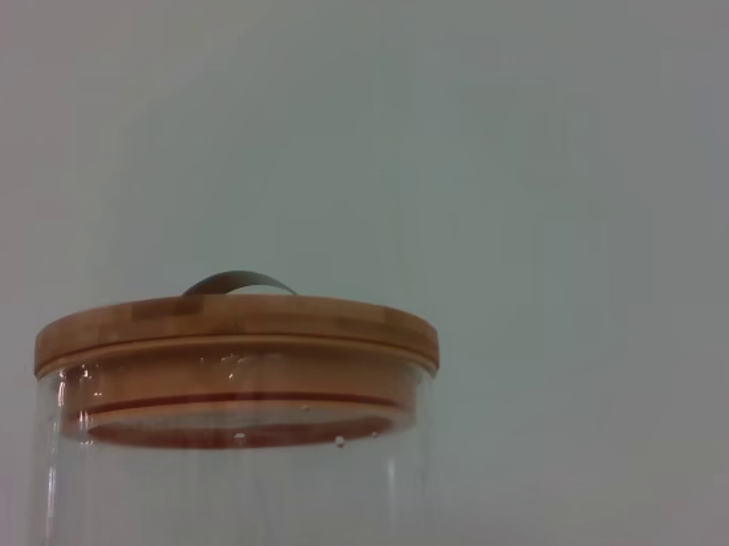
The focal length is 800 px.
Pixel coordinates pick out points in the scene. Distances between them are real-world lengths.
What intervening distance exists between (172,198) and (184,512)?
0.823ft

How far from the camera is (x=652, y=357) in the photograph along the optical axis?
1.316ft

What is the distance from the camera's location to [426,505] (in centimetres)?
41.3

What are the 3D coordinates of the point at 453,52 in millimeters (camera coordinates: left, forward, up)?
(-52, 468, 128)

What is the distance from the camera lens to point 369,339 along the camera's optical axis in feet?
0.862

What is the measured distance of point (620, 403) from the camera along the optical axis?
400 millimetres

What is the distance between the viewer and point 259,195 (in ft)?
1.589

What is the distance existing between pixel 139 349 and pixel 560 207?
25.8cm

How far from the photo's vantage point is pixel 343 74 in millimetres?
485

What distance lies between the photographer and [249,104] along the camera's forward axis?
0.499m

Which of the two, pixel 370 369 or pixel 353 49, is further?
pixel 353 49

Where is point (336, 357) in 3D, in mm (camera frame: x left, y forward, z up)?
(9, 258, -27)

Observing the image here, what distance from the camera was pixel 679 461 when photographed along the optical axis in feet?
1.269

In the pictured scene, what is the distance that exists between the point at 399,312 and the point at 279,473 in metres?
0.100

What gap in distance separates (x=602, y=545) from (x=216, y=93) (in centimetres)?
34.2

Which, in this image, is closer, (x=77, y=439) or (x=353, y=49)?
(x=77, y=439)

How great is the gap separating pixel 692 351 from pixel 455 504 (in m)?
0.142

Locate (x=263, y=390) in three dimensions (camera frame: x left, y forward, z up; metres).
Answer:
(0.032, 0.253, -0.037)

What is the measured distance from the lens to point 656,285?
409 millimetres

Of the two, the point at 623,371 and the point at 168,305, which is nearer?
the point at 168,305

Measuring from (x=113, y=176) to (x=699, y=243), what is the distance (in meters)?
0.351
